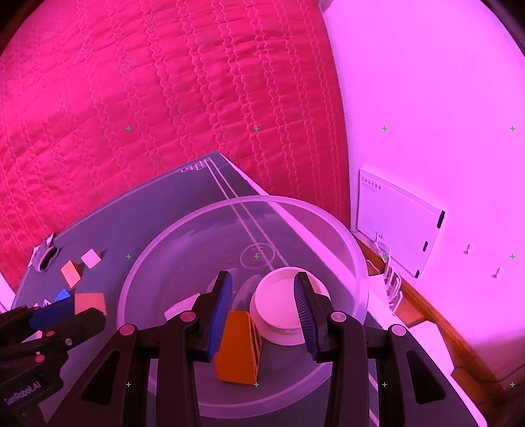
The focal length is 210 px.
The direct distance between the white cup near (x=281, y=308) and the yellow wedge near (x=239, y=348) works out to 4.1 cm.
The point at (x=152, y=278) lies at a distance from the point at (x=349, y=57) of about 83.2 cm.
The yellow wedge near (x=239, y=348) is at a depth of 11.5 cm.
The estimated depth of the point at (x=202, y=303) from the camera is 8.8 cm.
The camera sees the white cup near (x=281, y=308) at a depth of 13.5 cm.
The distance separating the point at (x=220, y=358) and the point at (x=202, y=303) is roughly 6.3 cm.
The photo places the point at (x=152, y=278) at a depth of 19.7 cm.
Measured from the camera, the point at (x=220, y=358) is 11.5 cm away.
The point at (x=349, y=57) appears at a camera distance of 53.8 cm.
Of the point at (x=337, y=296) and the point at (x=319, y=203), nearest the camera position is the point at (x=337, y=296).
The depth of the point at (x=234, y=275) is 19.8 cm.
